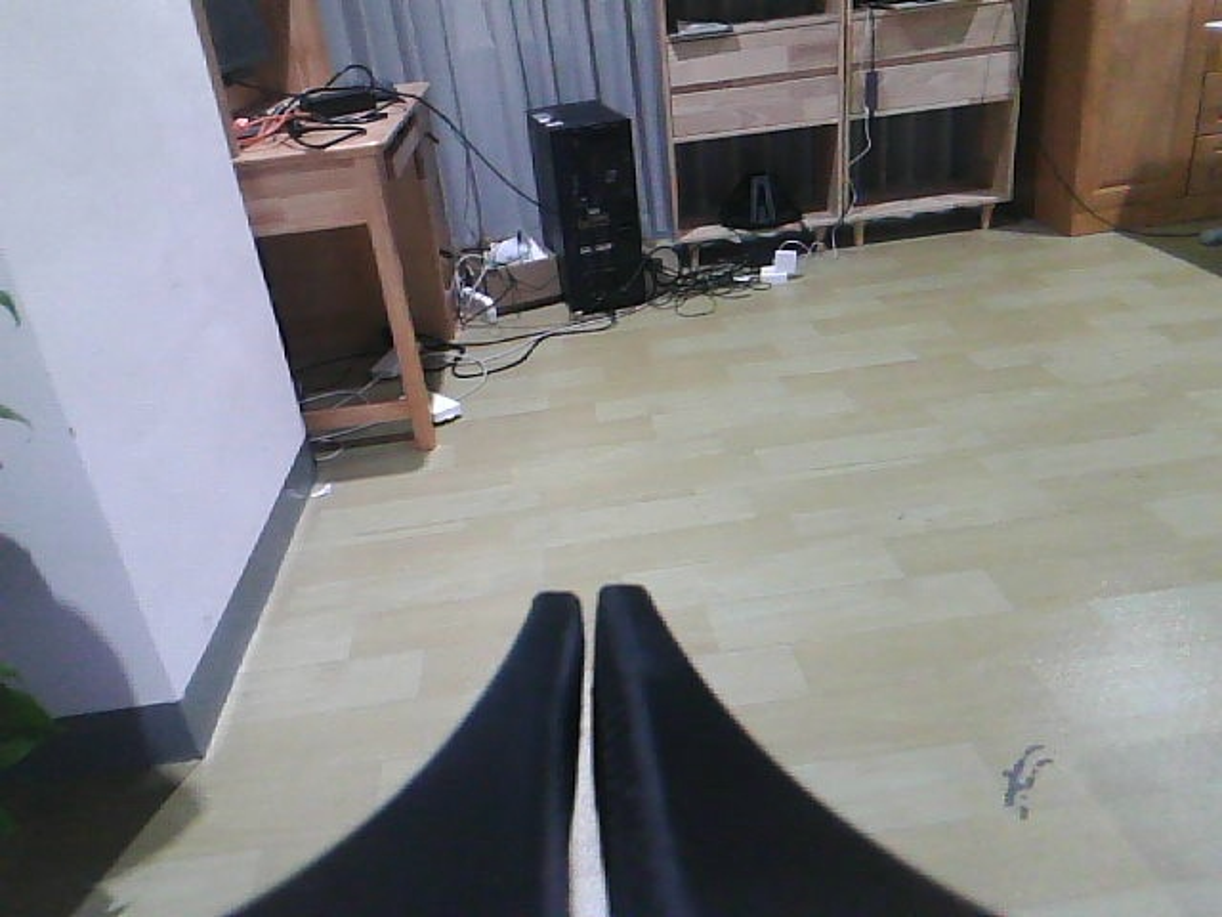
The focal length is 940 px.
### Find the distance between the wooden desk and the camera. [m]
Around 2.00 m.

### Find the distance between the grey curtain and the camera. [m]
Around 3.36 m.

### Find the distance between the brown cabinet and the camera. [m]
Around 3.03 m.

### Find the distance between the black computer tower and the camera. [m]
Around 2.88 m.

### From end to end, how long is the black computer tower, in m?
I'd say 0.66 m.

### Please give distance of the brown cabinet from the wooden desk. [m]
roughly 2.51 m

